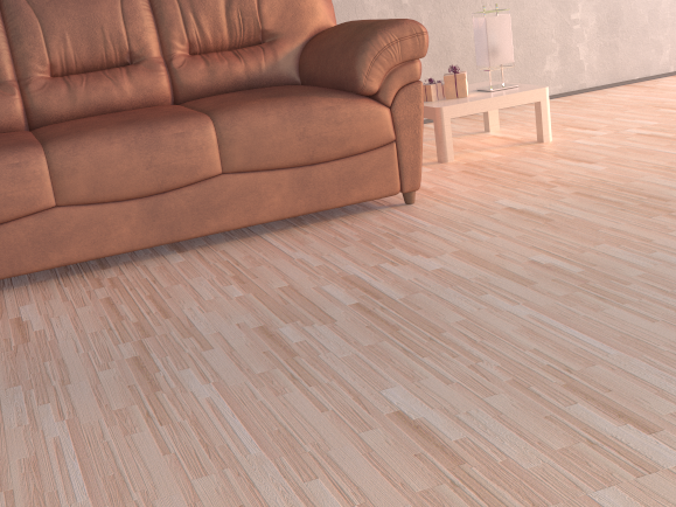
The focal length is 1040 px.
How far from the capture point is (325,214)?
3.83 m

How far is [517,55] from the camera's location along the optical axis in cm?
575

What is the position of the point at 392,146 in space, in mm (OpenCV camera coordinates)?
(194, -379, 3706)

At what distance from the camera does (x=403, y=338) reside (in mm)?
2452

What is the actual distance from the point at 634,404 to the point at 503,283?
0.85 meters

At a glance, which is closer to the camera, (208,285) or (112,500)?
(112,500)

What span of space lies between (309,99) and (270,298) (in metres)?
0.96

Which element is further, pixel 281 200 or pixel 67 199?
pixel 281 200

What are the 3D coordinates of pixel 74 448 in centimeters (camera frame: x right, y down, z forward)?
(-54, 40, 208)

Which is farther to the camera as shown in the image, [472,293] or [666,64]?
[666,64]

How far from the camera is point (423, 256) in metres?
3.11

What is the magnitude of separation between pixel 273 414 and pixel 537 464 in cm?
59

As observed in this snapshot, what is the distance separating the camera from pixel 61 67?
155 inches

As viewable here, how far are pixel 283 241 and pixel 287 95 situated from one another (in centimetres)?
53

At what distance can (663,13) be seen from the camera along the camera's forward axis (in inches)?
237

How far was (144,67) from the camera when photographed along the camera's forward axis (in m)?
3.99

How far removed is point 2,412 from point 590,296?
1427mm

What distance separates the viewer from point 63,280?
11.2 ft

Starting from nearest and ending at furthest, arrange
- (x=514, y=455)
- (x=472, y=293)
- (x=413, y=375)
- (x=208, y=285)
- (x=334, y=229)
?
(x=514, y=455) → (x=413, y=375) → (x=472, y=293) → (x=208, y=285) → (x=334, y=229)

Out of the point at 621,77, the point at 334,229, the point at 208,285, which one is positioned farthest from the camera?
the point at 621,77

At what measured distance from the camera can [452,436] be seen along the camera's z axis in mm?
1912

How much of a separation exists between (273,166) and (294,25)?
0.89 meters

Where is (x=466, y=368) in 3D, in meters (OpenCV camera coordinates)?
(0.28, 0.25, 2.22)
